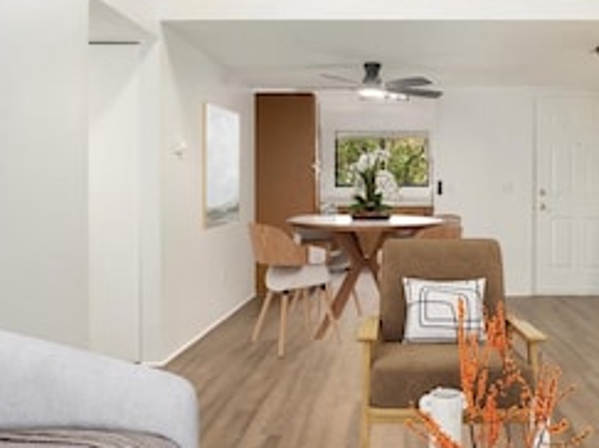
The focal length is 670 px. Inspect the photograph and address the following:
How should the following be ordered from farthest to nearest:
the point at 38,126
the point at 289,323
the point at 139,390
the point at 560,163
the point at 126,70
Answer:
1. the point at 560,163
2. the point at 289,323
3. the point at 126,70
4. the point at 38,126
5. the point at 139,390

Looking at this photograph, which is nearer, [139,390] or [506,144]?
[139,390]

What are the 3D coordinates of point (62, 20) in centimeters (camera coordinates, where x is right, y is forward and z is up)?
(-107, 333, 96)

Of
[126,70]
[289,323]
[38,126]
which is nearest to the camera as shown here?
[38,126]

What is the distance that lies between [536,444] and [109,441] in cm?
114

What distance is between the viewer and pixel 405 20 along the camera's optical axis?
421 centimetres

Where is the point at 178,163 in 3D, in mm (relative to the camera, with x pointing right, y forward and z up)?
(-783, 4788, 425)

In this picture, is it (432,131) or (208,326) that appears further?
(432,131)

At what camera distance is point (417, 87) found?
19.2ft

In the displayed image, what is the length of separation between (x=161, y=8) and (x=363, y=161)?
6.02 ft

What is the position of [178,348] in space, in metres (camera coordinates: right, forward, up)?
(-0.77, 4.78, -0.83)

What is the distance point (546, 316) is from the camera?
5772 mm

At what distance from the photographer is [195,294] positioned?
5180mm

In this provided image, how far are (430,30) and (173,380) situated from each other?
3.29m

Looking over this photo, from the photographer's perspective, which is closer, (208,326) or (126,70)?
(126,70)

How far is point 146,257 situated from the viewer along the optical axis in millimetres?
4429

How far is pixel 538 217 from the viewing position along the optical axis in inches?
276

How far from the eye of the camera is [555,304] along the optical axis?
20.9 ft

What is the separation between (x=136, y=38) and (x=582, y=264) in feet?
16.6

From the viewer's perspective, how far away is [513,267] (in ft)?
23.2

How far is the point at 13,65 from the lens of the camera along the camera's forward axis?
295 centimetres

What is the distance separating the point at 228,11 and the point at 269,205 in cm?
324

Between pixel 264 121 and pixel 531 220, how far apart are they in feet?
10.2
